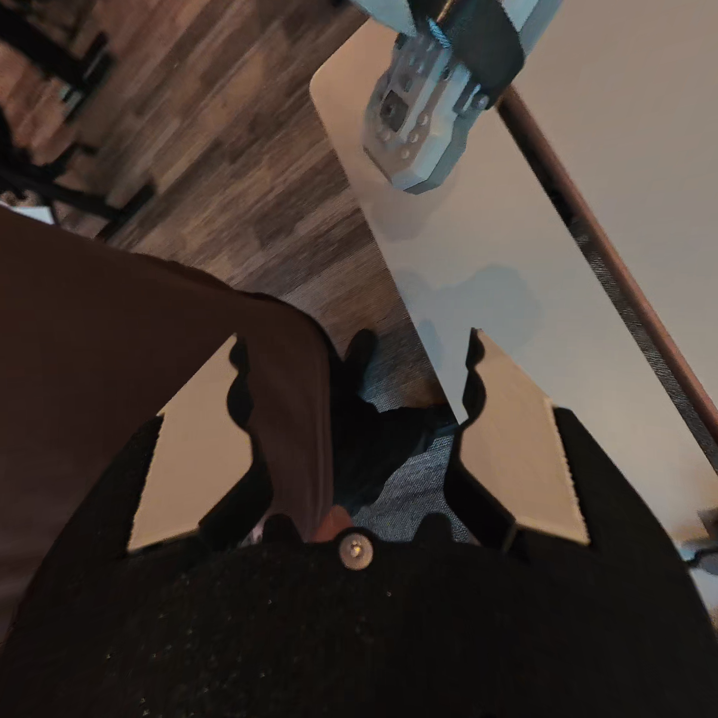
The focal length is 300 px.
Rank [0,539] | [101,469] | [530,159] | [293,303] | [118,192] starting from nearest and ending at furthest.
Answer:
1. [0,539]
2. [101,469]
3. [530,159]
4. [293,303]
5. [118,192]

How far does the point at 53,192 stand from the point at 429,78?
219.5 cm

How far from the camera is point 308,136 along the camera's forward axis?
129.7cm

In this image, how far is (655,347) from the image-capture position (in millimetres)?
250

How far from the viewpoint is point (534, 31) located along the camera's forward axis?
123 millimetres

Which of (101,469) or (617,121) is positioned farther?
(617,121)

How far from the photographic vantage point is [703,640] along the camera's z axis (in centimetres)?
4.5

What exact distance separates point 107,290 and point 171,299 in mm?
43

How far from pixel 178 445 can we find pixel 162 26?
2.743 metres

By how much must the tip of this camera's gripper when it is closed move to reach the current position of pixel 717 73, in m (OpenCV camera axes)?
(0.271, -0.201, 0.075)

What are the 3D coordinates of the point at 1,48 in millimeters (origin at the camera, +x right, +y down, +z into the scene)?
(-3107, -2695, 2617)

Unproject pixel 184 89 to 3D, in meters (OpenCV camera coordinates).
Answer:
(-0.947, -1.465, 1.635)

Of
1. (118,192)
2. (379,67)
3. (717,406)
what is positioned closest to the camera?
(717,406)

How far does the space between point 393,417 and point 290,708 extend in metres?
0.591

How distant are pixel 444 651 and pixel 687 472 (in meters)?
0.307

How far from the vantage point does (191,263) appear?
1.577 metres

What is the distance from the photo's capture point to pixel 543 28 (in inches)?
4.85

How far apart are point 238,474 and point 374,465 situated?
39.1 centimetres

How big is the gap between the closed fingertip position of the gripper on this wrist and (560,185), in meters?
0.262

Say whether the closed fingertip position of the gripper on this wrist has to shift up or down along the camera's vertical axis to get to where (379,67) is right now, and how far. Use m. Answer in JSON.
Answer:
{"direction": "up", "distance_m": 0.319}

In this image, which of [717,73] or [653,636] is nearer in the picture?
[653,636]

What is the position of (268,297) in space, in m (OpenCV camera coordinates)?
(-0.125, -0.085, 0.415)

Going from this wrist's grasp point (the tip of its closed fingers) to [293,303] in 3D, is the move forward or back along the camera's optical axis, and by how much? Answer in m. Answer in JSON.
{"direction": "forward", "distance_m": 1.152}

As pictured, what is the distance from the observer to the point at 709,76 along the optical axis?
0.229 meters

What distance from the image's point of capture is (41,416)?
161 mm

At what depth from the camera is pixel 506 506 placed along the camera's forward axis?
0.205 feet

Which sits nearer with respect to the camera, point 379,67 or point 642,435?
point 642,435
